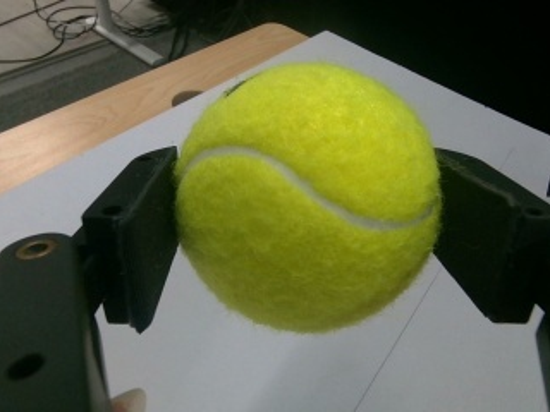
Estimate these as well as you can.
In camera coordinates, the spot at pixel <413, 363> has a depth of 10 inches.
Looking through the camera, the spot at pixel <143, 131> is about 14 inches away.
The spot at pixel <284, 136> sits 3 inches from the camera.
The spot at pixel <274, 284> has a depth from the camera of 3 inches.
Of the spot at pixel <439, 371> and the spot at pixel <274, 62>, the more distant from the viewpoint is the spot at pixel <274, 62>.
